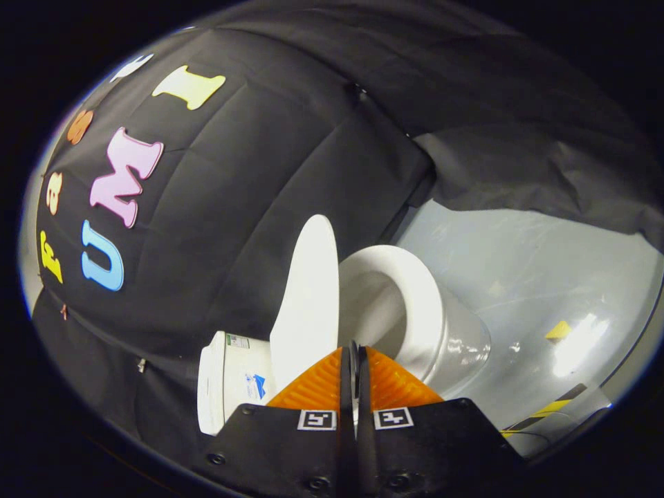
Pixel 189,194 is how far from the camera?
~64.5 centimetres
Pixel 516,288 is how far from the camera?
~60.2 centimetres
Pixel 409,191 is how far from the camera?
~95.6 centimetres
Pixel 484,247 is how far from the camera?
~79.0 centimetres
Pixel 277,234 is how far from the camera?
~84.6 centimetres
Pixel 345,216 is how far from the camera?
~91.9 centimetres
